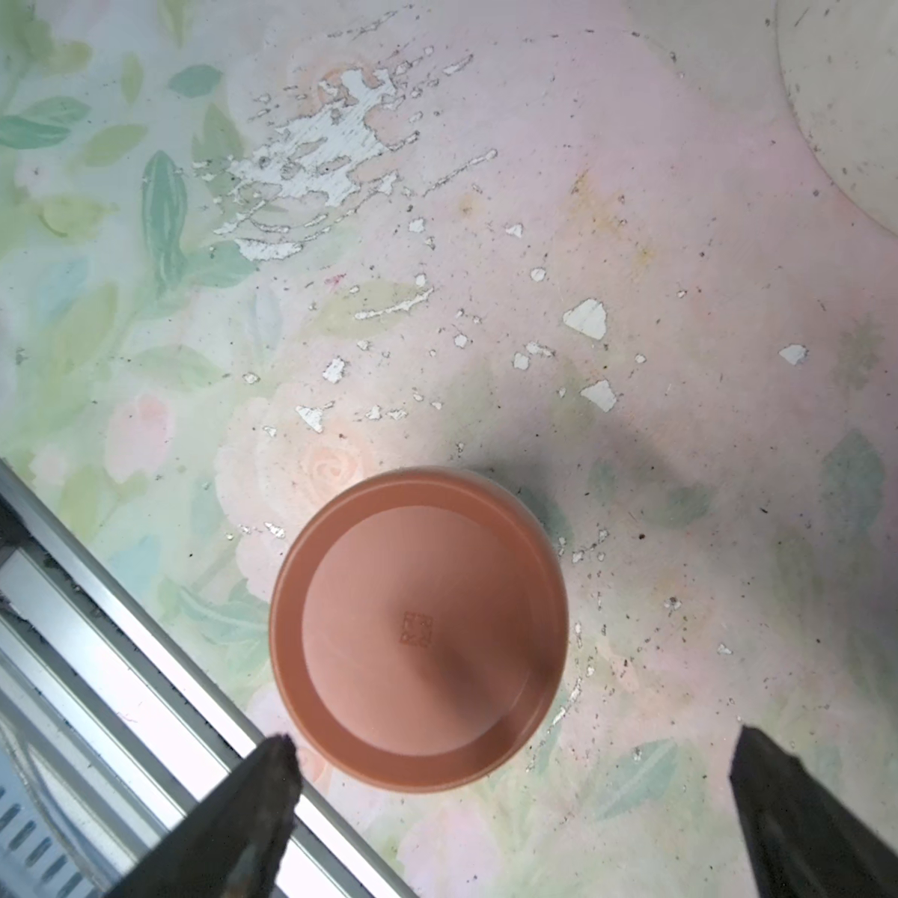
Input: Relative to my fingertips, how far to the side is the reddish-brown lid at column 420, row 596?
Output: left by 2.2 centimeters
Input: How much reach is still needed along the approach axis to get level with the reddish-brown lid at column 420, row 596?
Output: around 4.1 centimeters
